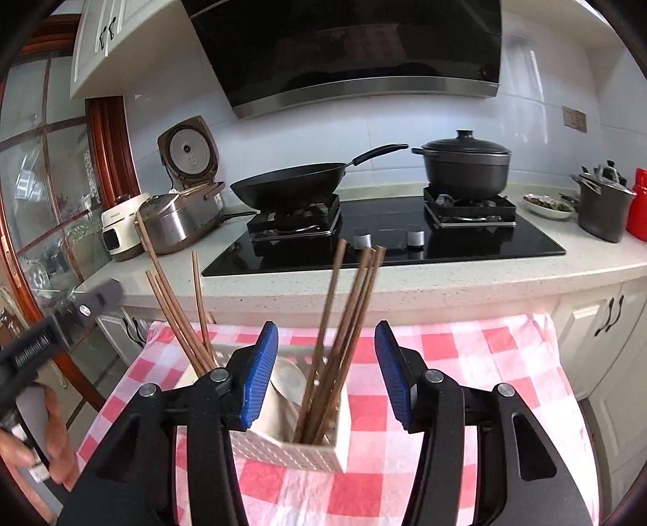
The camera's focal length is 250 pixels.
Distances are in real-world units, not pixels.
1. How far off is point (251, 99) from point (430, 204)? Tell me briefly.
Around 645mm.
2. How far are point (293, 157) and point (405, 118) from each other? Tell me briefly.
428mm
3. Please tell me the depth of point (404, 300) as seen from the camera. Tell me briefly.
Maybe 359mm.
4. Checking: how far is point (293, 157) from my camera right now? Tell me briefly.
Maybe 848mm.
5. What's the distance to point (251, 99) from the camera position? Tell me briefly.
655mm, roughly.
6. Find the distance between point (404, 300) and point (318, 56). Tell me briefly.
Just about 690mm.
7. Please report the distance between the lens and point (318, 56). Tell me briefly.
Roughly 528mm.
